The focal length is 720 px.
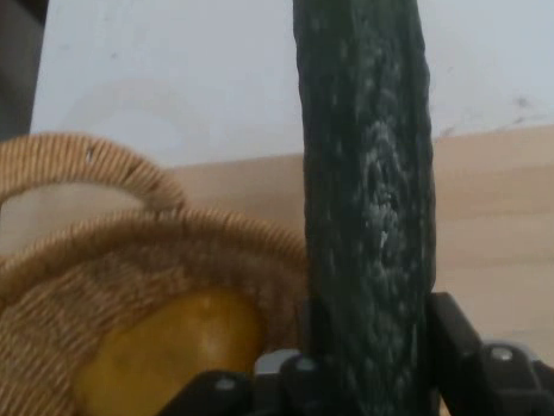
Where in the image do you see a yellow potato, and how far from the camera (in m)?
[173, 356], 0.307 m

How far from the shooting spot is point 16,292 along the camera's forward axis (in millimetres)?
320

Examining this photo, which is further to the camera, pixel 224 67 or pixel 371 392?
pixel 224 67

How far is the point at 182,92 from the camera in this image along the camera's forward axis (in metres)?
0.420

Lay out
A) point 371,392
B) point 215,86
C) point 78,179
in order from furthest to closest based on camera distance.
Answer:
point 215,86 → point 78,179 → point 371,392

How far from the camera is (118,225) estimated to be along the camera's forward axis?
307mm

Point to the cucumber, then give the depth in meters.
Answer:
(363, 184), 0.165 meters

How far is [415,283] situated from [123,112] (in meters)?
0.297

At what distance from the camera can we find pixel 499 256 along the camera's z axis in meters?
0.337

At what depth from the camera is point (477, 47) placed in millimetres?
396

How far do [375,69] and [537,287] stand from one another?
7.73 inches

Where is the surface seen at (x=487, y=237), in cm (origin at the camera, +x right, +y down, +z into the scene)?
(9.8, 1.4, 34.1)

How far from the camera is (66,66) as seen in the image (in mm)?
448

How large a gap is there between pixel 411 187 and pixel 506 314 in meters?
0.181

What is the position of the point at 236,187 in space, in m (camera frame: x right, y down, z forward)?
(-0.021, -0.011, 0.380)

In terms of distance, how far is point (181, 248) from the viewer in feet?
1.058

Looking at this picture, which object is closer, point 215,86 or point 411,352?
point 411,352

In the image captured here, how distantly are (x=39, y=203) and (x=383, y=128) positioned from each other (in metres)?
0.290

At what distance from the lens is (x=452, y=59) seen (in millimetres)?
397
